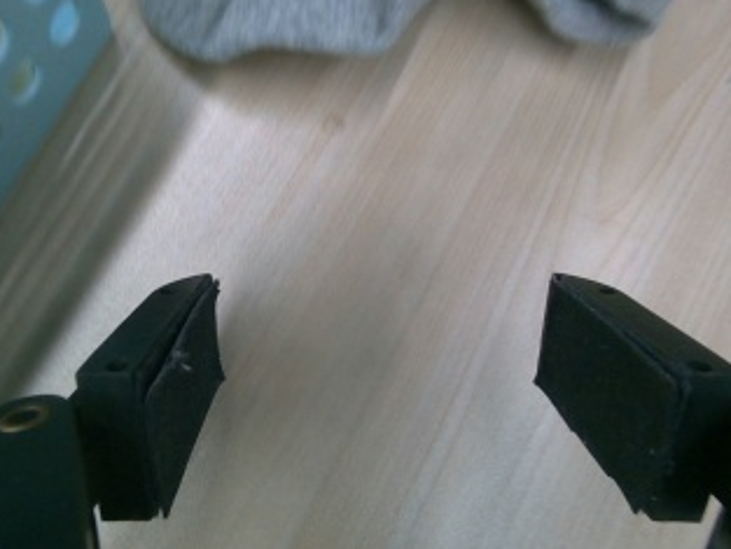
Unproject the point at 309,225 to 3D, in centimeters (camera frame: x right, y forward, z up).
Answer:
(-1.5, 13.3, 1.3)

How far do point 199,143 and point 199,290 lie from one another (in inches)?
2.09

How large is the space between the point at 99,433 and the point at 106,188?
76 mm

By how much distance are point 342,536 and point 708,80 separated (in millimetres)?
174

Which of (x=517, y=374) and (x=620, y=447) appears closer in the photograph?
(x=620, y=447)

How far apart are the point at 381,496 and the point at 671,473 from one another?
0.078 metres

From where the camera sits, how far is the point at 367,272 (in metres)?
0.135

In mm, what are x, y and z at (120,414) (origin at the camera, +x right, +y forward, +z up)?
(-32, 64, -18)

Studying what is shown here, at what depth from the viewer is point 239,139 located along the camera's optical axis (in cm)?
13.0

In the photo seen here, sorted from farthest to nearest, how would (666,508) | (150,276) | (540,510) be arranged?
(540,510)
(150,276)
(666,508)

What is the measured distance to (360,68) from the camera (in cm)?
13.9

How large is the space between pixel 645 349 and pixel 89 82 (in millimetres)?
132

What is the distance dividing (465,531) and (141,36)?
155mm

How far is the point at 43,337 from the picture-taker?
0.115 meters

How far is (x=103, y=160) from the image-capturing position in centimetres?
12.1

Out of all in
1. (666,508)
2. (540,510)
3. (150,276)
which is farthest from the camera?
(540,510)

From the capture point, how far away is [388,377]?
135mm

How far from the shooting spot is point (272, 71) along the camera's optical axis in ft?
0.436

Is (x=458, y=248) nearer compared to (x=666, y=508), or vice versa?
(x=666, y=508)

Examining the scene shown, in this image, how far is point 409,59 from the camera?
0.473 feet

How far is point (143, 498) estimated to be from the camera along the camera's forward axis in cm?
6.7

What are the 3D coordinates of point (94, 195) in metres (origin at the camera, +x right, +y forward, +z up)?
(-0.067, 0.120, 0.020)

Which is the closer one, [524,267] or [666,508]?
[666,508]
